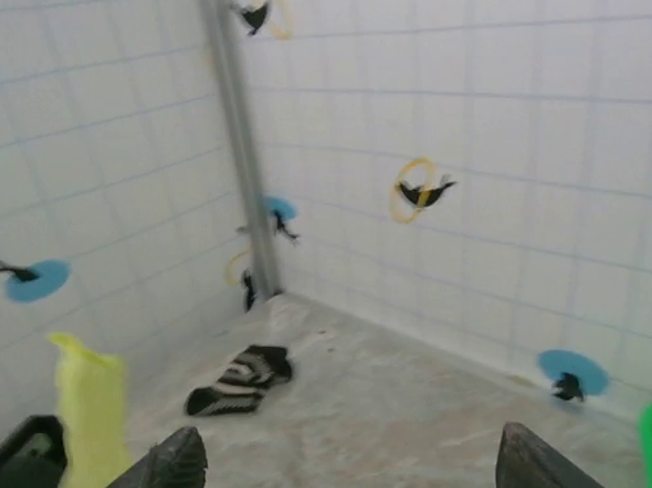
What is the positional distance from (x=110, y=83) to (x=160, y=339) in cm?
41.5

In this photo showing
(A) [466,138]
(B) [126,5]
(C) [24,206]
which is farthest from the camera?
(B) [126,5]

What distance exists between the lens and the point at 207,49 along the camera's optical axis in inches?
32.61

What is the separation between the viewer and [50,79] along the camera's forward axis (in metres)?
0.673

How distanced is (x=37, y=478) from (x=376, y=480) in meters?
0.426

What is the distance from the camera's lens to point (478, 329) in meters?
0.722

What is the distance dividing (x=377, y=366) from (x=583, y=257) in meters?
0.322

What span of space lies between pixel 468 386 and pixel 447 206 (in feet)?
0.808

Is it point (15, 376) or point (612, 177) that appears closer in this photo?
point (612, 177)

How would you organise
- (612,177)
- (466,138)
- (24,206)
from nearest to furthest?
(612,177), (466,138), (24,206)

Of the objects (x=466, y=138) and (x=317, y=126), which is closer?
(x=466, y=138)

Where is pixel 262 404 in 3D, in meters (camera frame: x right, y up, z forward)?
(-0.088, -0.223, 0.703)

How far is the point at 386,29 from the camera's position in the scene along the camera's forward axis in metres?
0.641

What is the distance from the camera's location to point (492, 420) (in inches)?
24.45

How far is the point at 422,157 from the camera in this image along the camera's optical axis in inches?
26.67

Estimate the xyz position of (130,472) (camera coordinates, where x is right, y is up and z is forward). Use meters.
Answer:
(-0.028, -0.033, 0.073)

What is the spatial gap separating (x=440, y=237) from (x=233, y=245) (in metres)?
0.409

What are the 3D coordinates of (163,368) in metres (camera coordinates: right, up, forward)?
(-0.259, -0.198, 0.811)

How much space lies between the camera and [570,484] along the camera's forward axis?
0.217 ft

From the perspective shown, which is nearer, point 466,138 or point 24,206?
point 466,138

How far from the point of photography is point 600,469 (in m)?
0.538

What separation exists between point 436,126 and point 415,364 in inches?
13.22

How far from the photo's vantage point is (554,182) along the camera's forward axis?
56.8 cm
